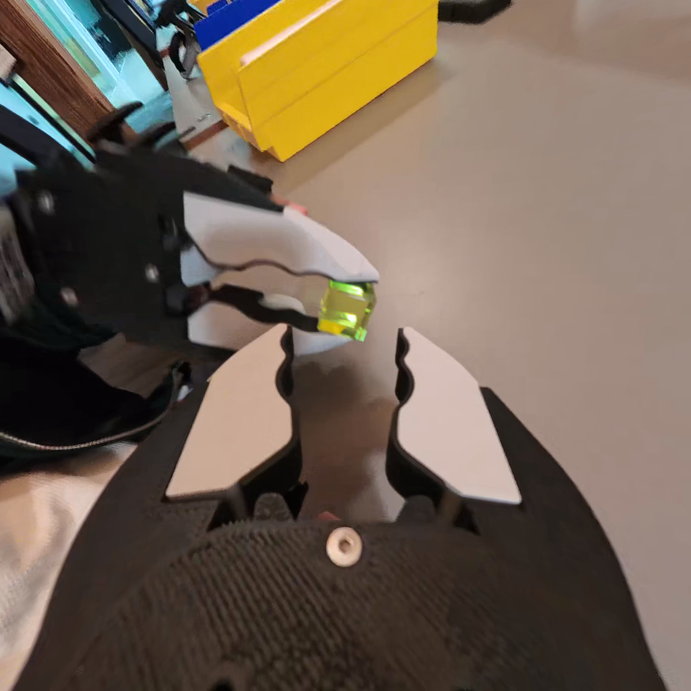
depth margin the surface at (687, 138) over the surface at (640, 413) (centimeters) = 6.9
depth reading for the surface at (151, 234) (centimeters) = 12.5
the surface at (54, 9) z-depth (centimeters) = 396.5
